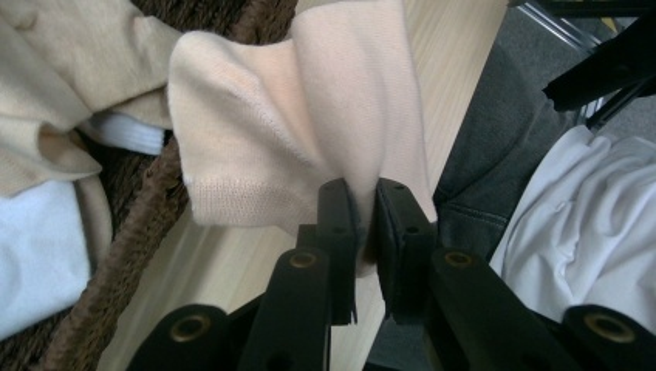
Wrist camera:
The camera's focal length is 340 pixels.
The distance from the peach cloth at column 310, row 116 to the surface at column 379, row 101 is twenty-four millimetres.
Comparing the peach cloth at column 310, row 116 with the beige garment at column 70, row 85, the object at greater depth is the beige garment.
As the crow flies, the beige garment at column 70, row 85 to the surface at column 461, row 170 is three hundred fifty-two millimetres.
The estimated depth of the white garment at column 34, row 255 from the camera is one hundred sixty-nine millimetres.
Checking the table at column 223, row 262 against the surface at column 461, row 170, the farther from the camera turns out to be the surface at column 461, row 170.
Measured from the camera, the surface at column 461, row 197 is three hundred eighty-two millimetres away.
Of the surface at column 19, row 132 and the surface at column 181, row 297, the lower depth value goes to the surface at column 19, row 132.
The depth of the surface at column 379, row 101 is one hundred three millimetres.
